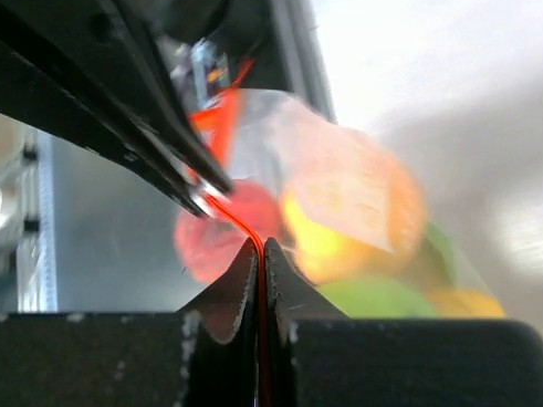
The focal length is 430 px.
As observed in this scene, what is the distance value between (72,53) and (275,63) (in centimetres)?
34.1

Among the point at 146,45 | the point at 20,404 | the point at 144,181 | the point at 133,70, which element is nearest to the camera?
the point at 20,404

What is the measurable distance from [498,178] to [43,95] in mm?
303

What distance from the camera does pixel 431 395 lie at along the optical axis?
31mm

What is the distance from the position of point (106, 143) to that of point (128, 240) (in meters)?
0.444

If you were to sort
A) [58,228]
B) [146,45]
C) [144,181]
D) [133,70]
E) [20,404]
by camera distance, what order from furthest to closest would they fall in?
[58,228]
[144,181]
[146,45]
[133,70]
[20,404]

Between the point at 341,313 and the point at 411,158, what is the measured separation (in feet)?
0.975

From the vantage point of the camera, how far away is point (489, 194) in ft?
1.051

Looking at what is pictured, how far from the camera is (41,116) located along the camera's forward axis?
0.129 m

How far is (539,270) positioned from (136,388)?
330 millimetres

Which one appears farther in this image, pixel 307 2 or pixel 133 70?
pixel 307 2

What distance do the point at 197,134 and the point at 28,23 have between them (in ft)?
0.239

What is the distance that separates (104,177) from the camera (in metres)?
0.613

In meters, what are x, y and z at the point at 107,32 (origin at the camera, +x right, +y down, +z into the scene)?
(-0.048, -0.050, 0.123)

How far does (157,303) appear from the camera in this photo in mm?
518

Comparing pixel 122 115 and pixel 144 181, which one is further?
pixel 144 181

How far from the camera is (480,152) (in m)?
0.327

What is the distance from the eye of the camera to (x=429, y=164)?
34.8 centimetres

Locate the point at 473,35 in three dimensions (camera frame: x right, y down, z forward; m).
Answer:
(0.159, -0.132, 0.338)

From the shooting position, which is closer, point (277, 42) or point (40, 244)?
point (277, 42)

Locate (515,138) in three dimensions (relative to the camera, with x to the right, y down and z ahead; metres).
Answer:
(0.177, -0.047, 0.314)

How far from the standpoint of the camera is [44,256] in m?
0.680

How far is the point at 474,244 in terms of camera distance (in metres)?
0.322
